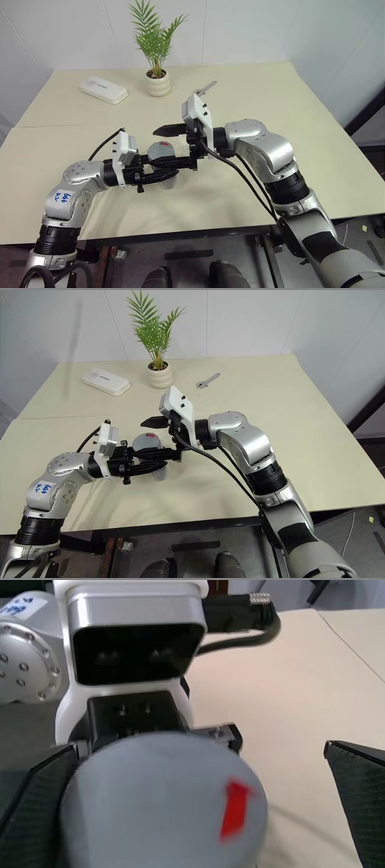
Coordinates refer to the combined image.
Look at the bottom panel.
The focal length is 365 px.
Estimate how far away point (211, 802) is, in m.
0.078
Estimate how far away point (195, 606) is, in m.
0.112
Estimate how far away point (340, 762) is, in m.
0.095
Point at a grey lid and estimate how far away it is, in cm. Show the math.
Position in the image: (161, 820)
Edges: (61, 814), (266, 814)
Apparent size = 266 - 61 = 205 px
Physical size: about 4.5 cm
Depth = focal length * physical size / apparent size = 365 * 4.5 / 205 = 8.0 cm
